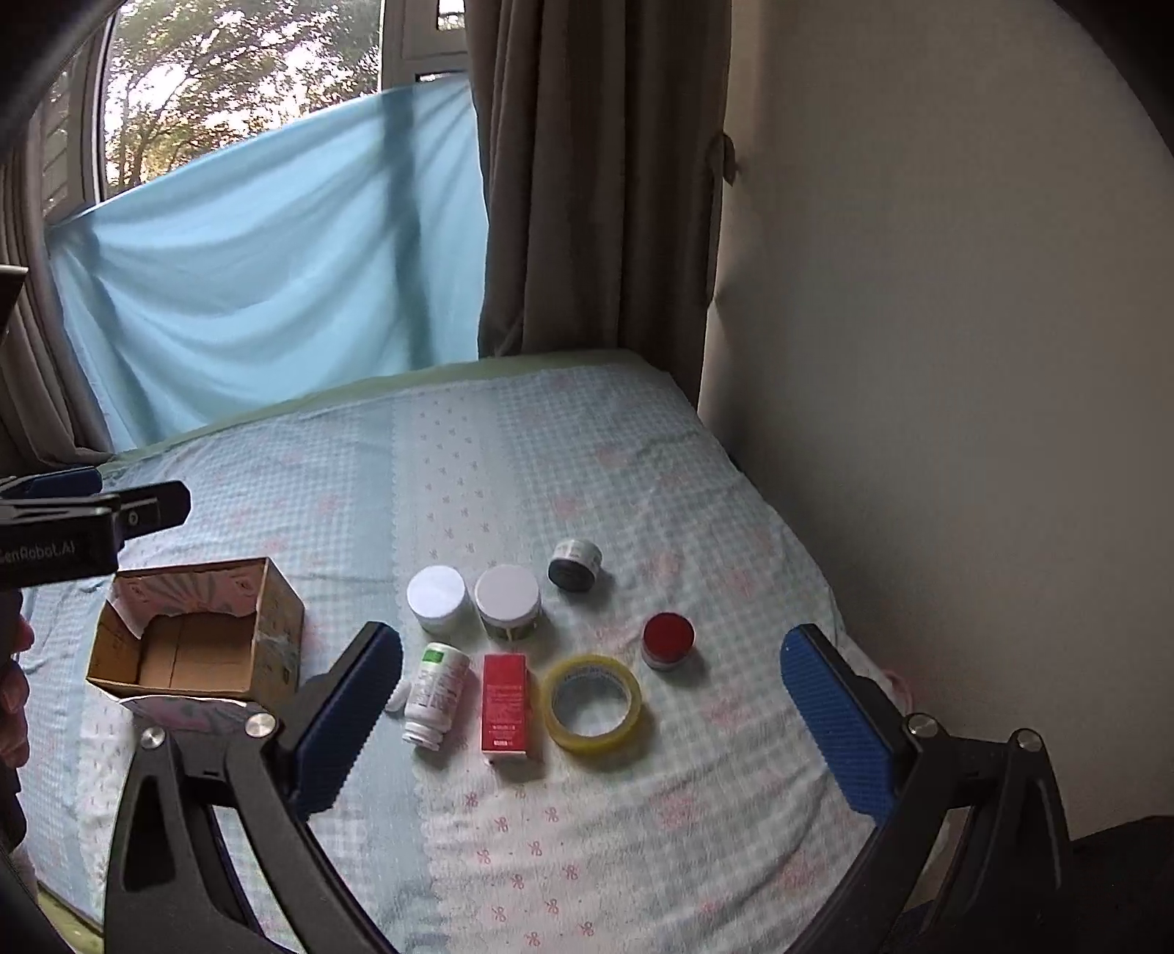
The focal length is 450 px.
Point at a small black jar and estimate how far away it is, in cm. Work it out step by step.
Position in the image: (575, 563)
Opposite edges: (566, 592), (583, 540)
Apparent size = sqrt((583 - 566)**2 + (592 - 540)**2) = 55 px
Actual size ~ 6.3 cm
Distance from the camera = focal length * actual size / apparent size = 450 * 6.3 / 55 = 51.5 cm
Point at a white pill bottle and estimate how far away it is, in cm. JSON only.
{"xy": [436, 693], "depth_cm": 38.1}
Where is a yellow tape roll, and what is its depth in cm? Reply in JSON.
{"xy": [592, 702], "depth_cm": 42.0}
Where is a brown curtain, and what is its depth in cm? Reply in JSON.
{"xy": [588, 184], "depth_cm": 68.1}
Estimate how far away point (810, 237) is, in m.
0.563
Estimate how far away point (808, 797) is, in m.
0.328
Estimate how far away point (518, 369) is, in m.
0.830
